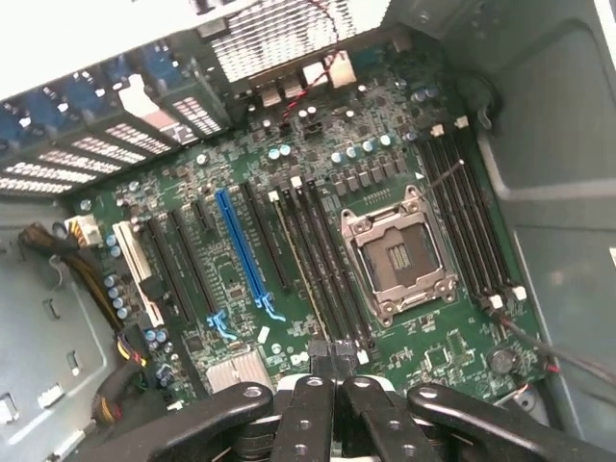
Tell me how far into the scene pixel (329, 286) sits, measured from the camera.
approx. 31.2 centimeters
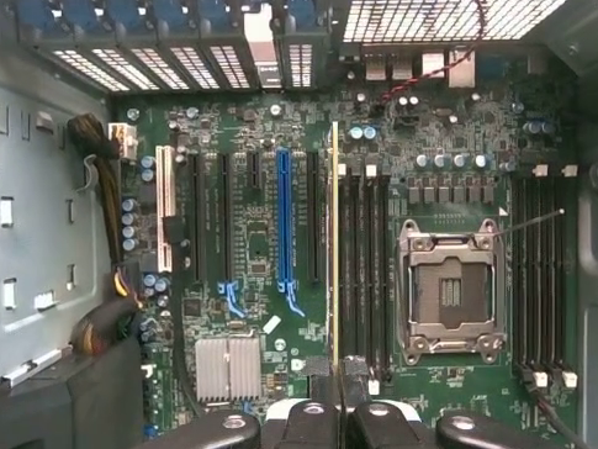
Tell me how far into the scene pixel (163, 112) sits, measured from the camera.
approx. 34.3 centimeters
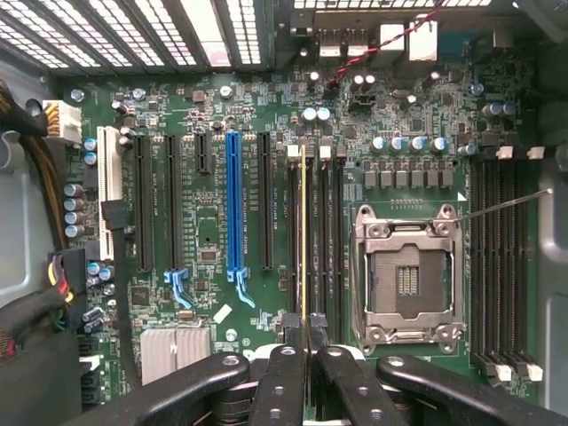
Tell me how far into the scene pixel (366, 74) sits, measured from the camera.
approx. 23.4 centimeters
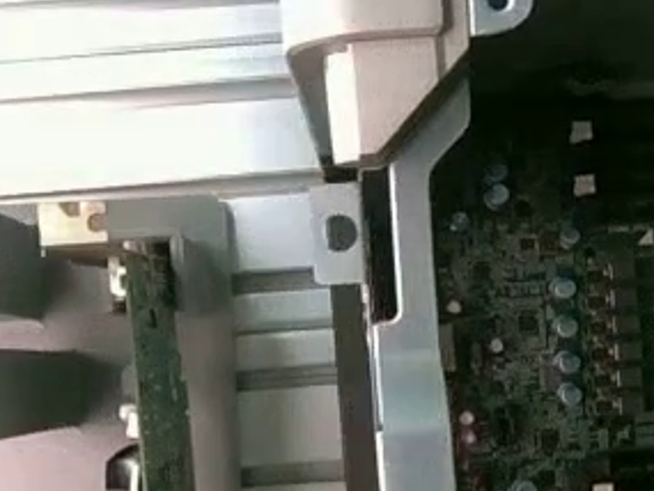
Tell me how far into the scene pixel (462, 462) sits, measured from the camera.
approx. 34.1 centimeters
